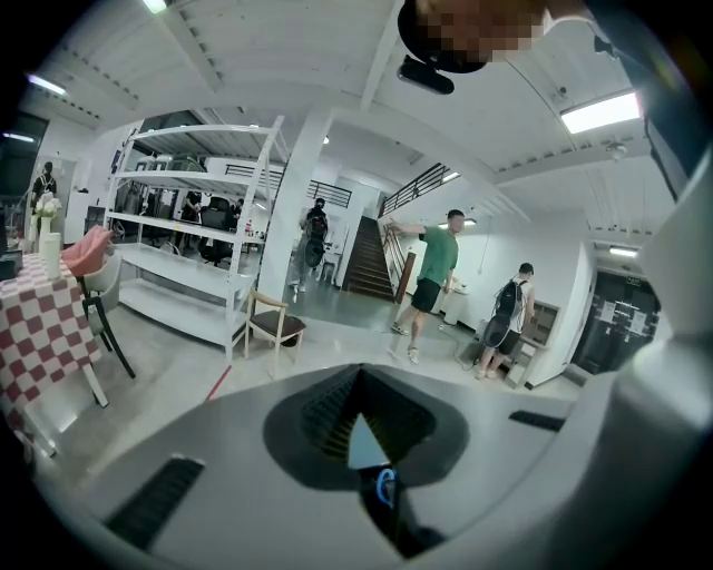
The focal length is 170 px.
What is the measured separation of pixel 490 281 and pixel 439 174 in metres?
2.75

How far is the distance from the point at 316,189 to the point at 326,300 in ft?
17.29

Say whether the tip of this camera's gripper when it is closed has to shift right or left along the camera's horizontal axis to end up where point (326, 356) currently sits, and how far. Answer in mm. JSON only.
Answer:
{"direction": "left", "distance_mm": 342}

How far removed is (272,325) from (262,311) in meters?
0.50

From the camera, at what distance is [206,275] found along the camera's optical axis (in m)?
1.22

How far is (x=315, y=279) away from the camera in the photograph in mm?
3864

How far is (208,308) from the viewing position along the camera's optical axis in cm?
144.1

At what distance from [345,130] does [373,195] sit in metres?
2.44

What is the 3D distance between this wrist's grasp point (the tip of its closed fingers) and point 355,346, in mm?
1989

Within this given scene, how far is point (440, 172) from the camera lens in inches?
137.77

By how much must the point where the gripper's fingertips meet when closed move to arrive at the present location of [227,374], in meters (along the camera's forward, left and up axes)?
(0.890, 1.021, -0.662)

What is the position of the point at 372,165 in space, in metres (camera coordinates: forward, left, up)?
(5.413, -0.514, 4.343)

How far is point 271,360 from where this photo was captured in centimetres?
135.3

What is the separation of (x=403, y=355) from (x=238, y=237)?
2212 mm

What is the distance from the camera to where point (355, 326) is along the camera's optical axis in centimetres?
194.3

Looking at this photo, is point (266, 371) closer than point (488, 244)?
Yes

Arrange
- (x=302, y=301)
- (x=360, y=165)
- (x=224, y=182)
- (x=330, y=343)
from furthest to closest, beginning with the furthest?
(x=360, y=165), (x=302, y=301), (x=330, y=343), (x=224, y=182)

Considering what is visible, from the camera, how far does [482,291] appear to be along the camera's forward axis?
2974mm

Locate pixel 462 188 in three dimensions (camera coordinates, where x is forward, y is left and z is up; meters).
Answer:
(2.464, -1.856, 1.679)

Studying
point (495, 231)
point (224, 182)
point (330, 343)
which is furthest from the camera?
point (495, 231)

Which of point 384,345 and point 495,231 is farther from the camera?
point 495,231

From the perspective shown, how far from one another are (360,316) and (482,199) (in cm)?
287.3

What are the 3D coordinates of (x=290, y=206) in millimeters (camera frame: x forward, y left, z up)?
(1479, 668, 744)

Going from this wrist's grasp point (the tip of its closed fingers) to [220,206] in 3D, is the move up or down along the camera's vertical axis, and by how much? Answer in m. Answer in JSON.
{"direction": "up", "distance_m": 1.038}

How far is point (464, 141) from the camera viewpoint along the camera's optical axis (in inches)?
58.71

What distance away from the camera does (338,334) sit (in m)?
1.89
